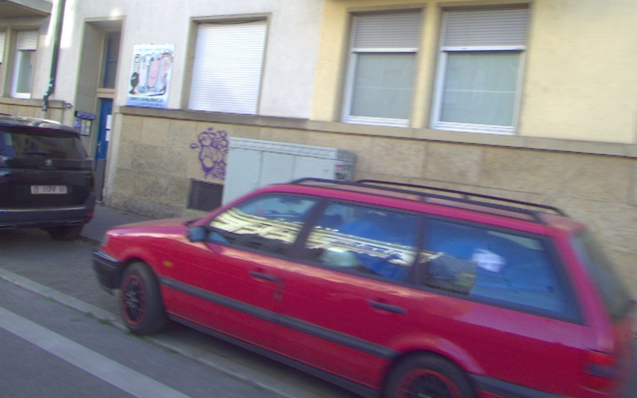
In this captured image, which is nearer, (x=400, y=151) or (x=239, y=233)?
(x=239, y=233)

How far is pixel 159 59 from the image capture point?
1023 cm

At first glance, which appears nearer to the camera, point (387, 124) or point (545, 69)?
point (545, 69)

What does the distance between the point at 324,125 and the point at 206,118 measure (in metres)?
2.50

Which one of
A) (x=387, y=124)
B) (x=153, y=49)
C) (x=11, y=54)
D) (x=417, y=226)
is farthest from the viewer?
(x=11, y=54)

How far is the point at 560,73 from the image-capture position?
20.6 ft

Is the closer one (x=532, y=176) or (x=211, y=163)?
(x=532, y=176)

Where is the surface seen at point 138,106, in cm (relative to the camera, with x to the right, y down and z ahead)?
(-352, -176, 1057)

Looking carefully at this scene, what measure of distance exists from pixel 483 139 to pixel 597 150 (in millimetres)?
1336

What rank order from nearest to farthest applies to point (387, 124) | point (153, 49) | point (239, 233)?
point (239, 233) → point (387, 124) → point (153, 49)

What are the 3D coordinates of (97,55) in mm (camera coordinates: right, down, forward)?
(-4887, -3074, 11969)

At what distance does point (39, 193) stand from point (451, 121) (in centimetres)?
542

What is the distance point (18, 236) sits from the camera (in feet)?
26.0

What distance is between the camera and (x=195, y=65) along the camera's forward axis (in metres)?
9.99

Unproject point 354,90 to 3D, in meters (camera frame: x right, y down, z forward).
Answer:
(0.57, -1.62, 8.15)

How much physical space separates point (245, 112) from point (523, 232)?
6881mm

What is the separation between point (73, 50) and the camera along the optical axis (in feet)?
38.9

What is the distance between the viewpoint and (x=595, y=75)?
607cm

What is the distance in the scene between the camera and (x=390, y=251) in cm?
344

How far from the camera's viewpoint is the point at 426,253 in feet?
10.7

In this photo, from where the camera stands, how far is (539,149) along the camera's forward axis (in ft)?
20.8

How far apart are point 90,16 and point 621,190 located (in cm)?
1073

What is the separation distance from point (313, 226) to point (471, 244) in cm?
107
